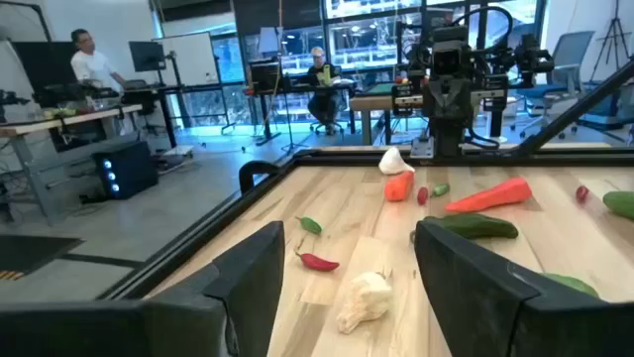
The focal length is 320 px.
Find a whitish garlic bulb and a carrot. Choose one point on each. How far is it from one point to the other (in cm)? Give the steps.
Whitish garlic bulb: at (369, 297), depth: about 30.6 cm
Carrot: at (511, 192), depth: about 50.0 cm
Gap across the image: about 27.0 cm
Depth gap = 50.0 - 30.6 = 19.4 cm
Straight-line distance = sqrt(gap across the image^2 + depth gap^2) = sqrt(27.0^2 + 19.4^2) = 33.2 cm
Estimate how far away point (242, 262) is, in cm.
7.5
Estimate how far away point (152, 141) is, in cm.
460.4
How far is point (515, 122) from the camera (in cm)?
357.7
